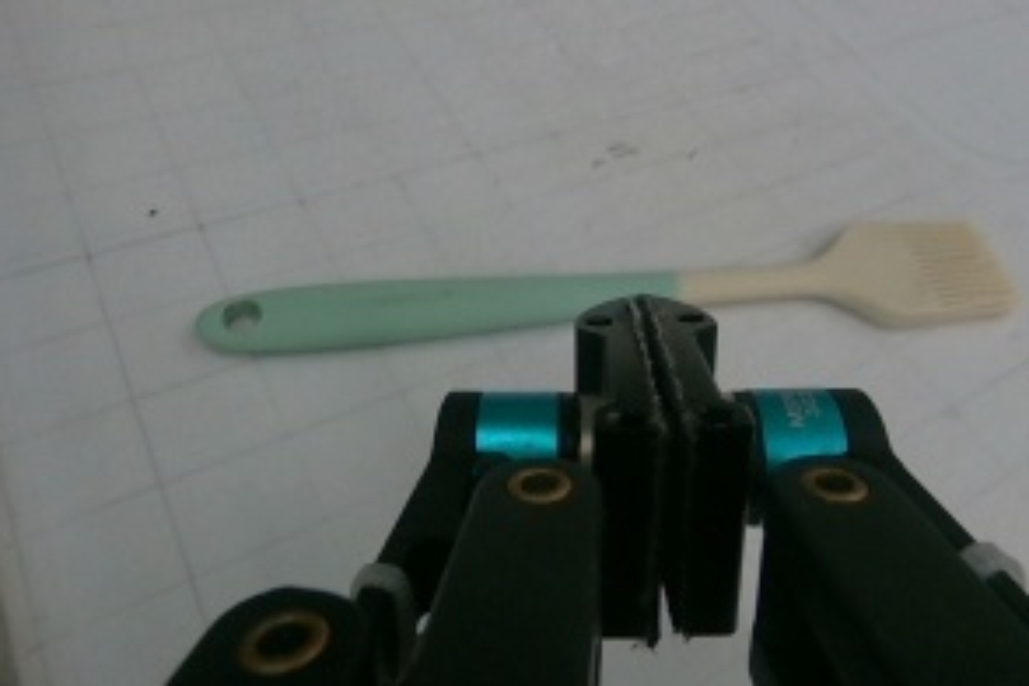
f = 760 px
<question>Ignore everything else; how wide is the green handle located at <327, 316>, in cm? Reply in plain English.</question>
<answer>The green handle located at <327, 316> measures 1.3 centimeters across.</answer>
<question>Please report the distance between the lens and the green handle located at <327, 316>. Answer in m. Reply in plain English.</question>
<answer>The green handle located at <327, 316> sits 0.162 meters from the camera.</answer>
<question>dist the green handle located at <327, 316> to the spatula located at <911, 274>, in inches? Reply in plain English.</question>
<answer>Between the green handle located at <327, 316> and the spatula located at <911, 274>, the distance is 6.0 inches.</answer>
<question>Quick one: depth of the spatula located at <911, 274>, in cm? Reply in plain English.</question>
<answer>The spatula located at <911, 274> has a depth from the camera of 20.7 centimeters.</answer>
